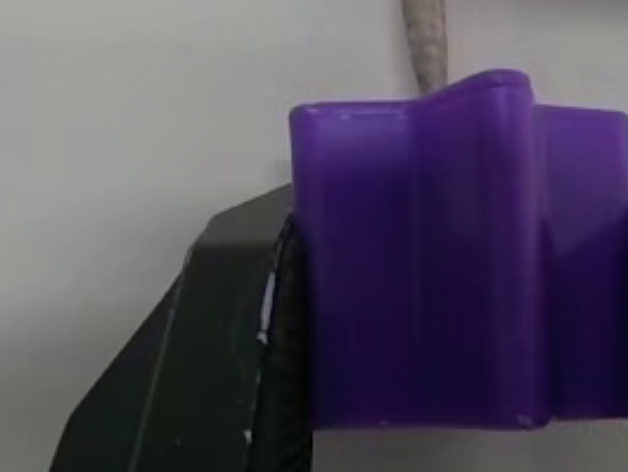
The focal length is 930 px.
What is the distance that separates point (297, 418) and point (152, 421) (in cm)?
1.6

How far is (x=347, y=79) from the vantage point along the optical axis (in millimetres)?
110

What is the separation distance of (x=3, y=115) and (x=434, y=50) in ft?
0.165

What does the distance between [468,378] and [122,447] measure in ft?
0.099

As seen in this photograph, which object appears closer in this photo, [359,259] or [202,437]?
[202,437]

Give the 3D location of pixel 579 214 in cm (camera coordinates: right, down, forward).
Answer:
(2.4, -0.2, 8.2)

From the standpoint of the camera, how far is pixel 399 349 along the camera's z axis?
3.30 inches

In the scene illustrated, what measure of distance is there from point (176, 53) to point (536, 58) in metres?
0.043

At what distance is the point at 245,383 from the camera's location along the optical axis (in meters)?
0.066

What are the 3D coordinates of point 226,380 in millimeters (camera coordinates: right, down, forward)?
(-6, 10, 66)

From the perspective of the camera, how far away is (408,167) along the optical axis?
85mm

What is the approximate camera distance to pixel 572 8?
4.45 inches

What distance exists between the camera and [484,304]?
79 mm

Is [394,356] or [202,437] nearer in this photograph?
[202,437]

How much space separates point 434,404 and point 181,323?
0.082 ft

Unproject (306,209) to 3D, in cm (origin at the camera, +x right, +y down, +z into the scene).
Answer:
(-0.1, -0.2, 8.5)

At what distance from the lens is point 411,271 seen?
84mm

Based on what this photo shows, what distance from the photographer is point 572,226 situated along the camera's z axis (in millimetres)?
82

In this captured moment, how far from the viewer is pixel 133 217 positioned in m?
0.106
